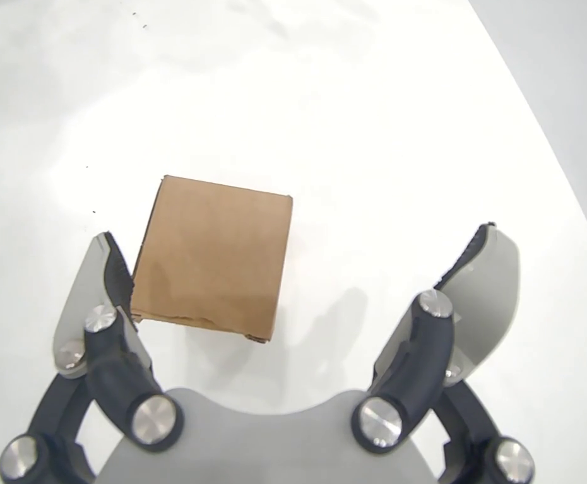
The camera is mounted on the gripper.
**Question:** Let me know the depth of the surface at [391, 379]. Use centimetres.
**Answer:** 7.3

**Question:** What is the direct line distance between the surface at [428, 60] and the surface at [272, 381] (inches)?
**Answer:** 12.6

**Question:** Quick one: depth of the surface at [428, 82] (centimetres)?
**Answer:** 27.3

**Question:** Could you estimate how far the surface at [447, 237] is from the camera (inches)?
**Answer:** 9.9

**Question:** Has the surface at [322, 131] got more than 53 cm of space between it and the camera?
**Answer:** no

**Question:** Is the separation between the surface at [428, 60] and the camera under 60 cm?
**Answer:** yes

